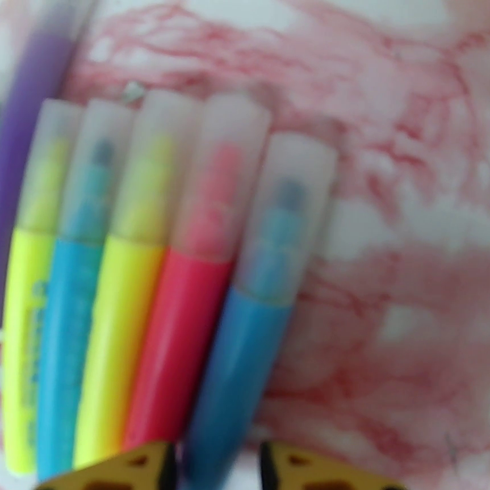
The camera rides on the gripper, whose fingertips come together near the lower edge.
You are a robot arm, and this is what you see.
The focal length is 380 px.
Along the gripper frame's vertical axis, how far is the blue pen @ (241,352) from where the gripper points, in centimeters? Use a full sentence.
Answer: The up/down offset of the blue pen @ (241,352) from the tool axis, in gripper coordinates, is 3.1 cm up.
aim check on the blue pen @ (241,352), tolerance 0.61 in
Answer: nope
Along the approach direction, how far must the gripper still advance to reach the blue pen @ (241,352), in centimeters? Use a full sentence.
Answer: The approach-axis offset between the TCP and the blue pen @ (241,352) is 0.8 cm.
